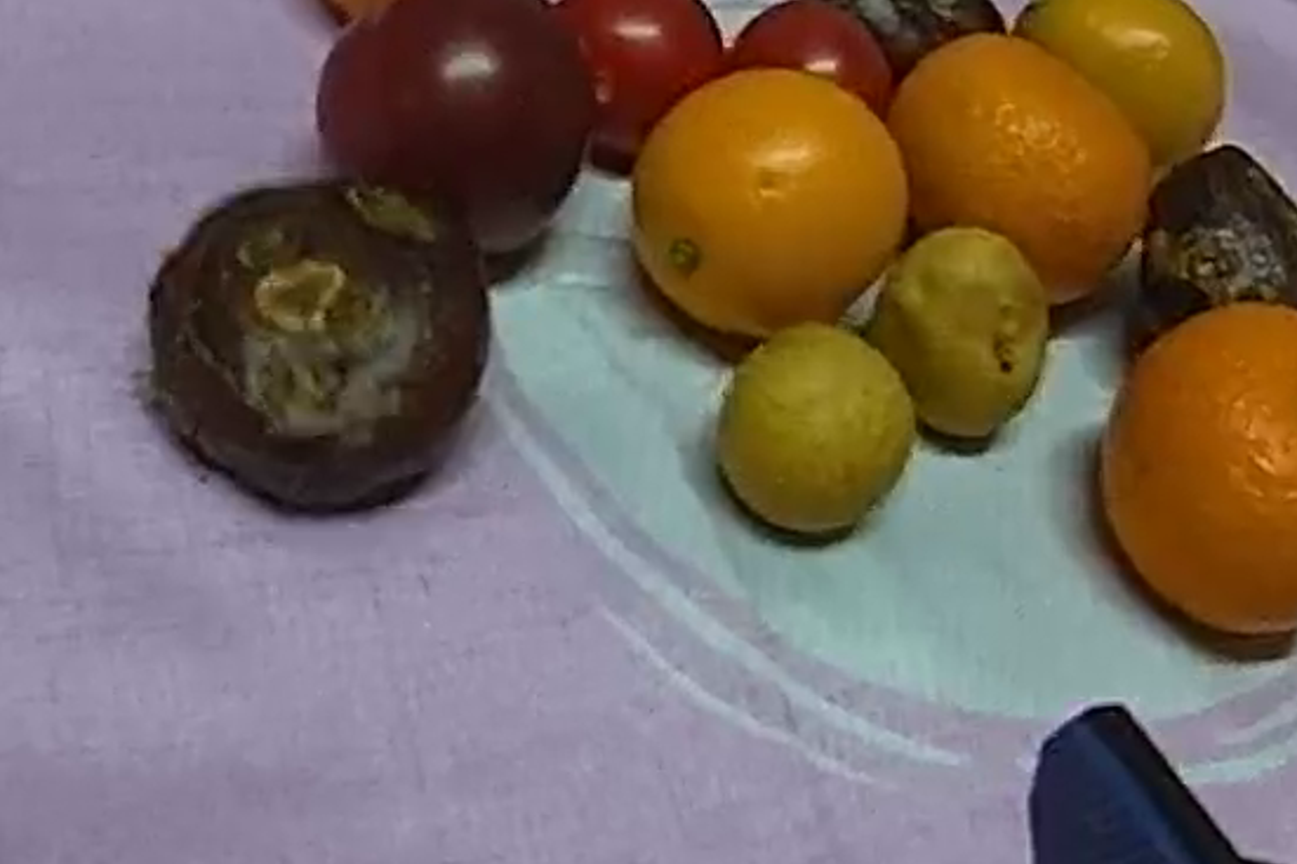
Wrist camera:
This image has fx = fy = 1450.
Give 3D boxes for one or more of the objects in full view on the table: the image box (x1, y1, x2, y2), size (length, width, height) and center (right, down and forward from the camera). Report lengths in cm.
1. dark brown wrinkled fruit: [148, 184, 490, 511], [3.9, 3.6, 2.0], [-4.0, -0.8, 17.0] cm

